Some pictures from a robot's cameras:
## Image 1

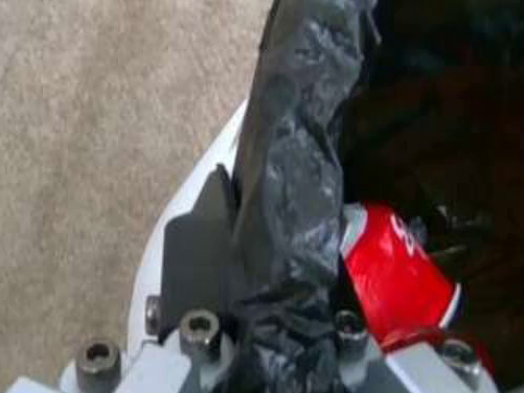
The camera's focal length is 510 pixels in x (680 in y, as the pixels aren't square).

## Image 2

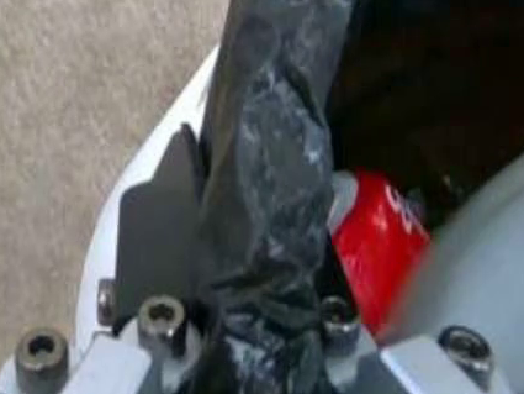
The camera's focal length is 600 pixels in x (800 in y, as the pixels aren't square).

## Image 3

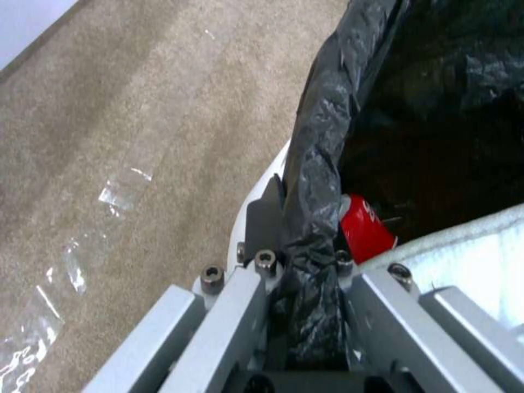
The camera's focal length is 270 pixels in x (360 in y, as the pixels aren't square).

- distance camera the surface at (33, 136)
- It's roughly 39.3cm from the lens.
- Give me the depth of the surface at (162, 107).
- About 47.0cm from the camera.
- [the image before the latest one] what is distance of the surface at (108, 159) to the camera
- 50.7cm, roughly.
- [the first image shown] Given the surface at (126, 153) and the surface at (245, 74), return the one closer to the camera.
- Going with the surface at (126, 153).
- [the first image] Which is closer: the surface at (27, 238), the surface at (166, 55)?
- The surface at (27, 238) sits closer.
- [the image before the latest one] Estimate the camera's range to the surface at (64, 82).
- Roughly 51.2cm from the viewpoint.
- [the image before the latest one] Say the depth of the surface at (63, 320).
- Looks like 43.9cm.
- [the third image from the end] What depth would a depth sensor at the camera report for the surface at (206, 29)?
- It's about 54.0cm away.
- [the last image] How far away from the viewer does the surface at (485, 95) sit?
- Approximately 17.8cm.
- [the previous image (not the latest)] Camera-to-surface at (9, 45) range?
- Maybe 49.6cm.
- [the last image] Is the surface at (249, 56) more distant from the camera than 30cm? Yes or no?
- yes
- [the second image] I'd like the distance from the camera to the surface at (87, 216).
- Maybe 47.8cm.
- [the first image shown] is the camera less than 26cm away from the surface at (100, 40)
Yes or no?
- no
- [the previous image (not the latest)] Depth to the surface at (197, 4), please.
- Approximately 62.4cm.
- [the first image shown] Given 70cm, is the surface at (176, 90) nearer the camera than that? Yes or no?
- yes
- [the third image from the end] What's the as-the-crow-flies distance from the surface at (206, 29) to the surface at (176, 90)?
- I get 7.4cm.
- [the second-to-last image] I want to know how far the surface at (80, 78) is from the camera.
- The camera is 52.1cm from the surface at (80, 78).
